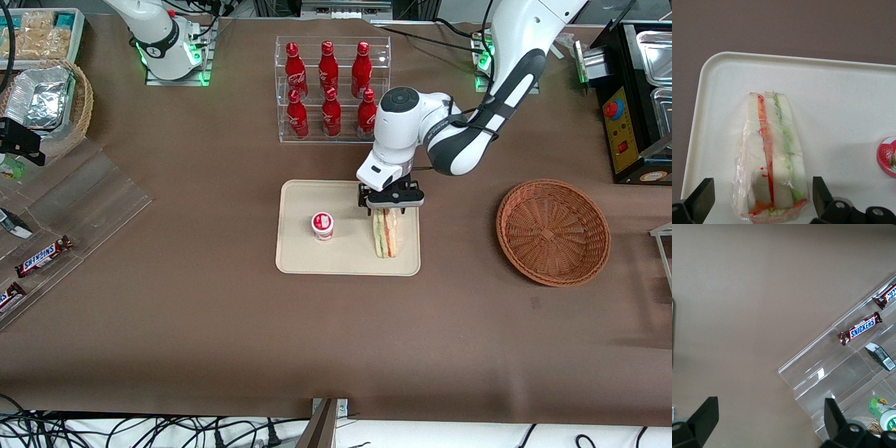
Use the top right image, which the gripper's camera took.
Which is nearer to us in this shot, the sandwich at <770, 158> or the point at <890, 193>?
sandwich at <770, 158>
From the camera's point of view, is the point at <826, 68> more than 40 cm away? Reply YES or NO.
NO
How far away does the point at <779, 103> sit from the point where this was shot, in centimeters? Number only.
20.5
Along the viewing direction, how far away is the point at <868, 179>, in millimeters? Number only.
227
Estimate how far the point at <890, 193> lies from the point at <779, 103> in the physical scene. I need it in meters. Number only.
0.176
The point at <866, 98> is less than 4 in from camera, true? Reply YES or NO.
NO
